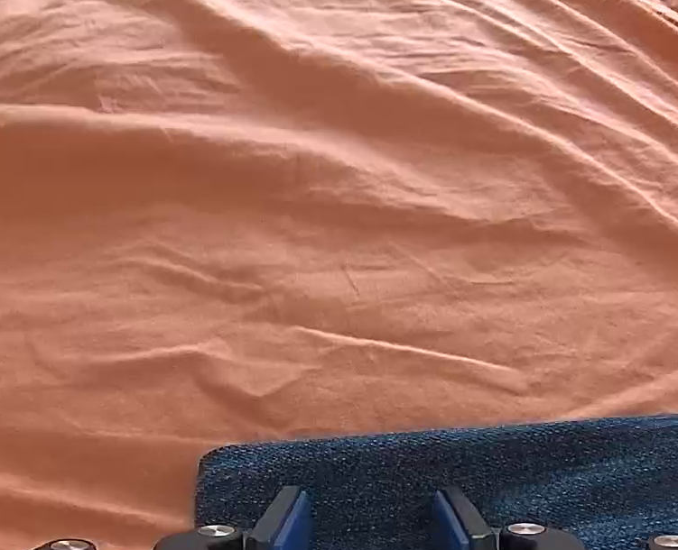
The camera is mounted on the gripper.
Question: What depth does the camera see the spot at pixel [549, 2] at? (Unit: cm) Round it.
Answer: 50 cm

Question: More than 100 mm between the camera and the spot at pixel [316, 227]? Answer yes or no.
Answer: Yes

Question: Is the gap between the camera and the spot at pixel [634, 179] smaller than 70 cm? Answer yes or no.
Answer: Yes

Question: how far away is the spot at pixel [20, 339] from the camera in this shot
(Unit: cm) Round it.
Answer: 21 cm

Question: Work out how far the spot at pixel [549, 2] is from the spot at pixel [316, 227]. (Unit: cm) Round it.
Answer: 35 cm

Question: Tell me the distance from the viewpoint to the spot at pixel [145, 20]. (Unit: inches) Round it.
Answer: 16 in

